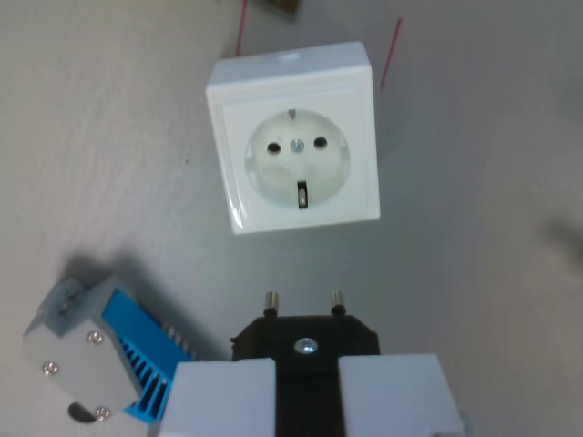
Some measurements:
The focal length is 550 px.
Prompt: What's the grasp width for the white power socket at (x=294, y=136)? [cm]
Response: 5.7 centimetres

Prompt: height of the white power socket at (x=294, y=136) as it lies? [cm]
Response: 5.2 centimetres

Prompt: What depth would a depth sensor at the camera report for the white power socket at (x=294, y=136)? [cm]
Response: 21.0 centimetres

